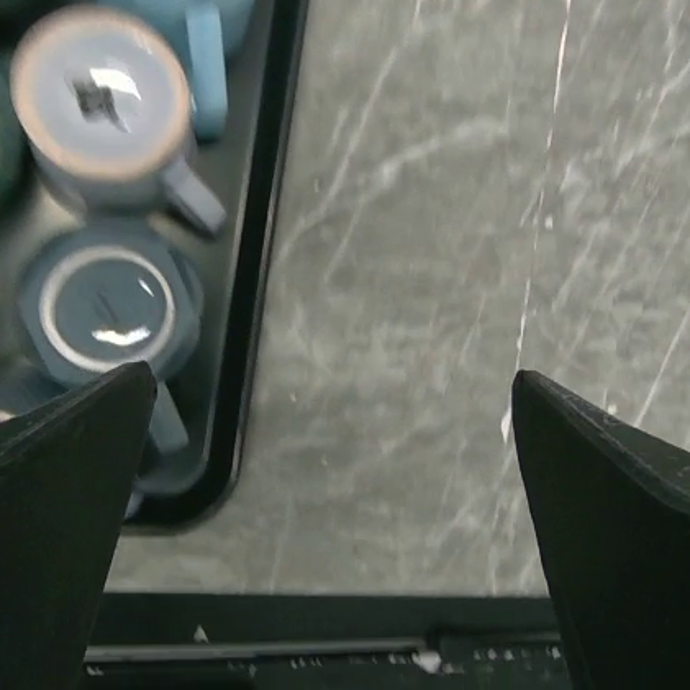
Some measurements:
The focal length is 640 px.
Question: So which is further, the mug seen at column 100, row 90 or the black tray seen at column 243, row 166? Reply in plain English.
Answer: The black tray sits farther back.

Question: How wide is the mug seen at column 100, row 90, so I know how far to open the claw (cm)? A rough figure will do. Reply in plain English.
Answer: Best guess: 6 cm.

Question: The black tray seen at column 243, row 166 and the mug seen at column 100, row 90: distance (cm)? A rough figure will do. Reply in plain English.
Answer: It's about 11 cm.

